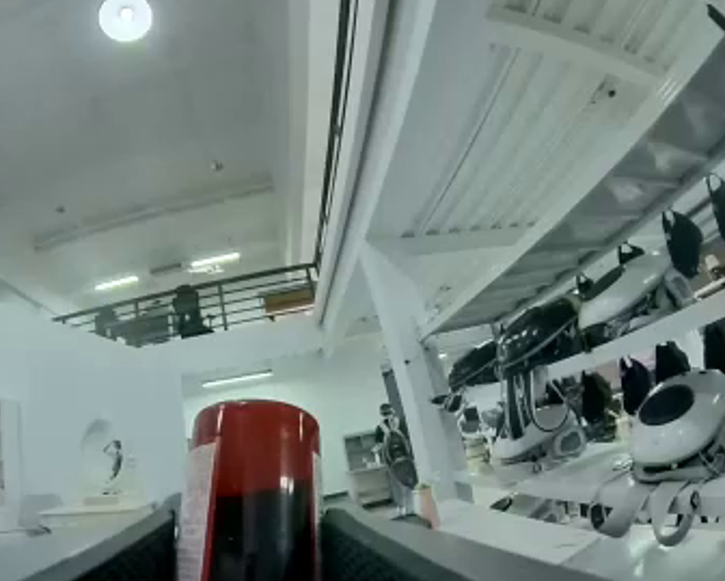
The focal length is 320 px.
Depth-wise, the point at <87, 117> or the point at <262, 245>: which comes first? Reply in plain English.
The point at <87, 117>.
Depth-wise, the point at <113, 277> or the point at <456, 325>: which comes first? Reply in plain English.
The point at <456, 325>.
Depth-wise, the point at <521, 165> or the point at <7, 247>: which comes first? Reply in plain English.
The point at <521, 165>.
Can you tell how far the point at <406, 199> is from the camera? Reply in plain English.
Roughly 2.32 meters from the viewpoint.
In the actual world, the point at <7, 247> is how far from the point at <406, 199>? Reply in plain English.
My estimate is 7.51 meters.
Kindly provide the distance between the point at <456, 325> and the point at <113, 277>. Reply in plain English.
It comes to 7.92 meters.
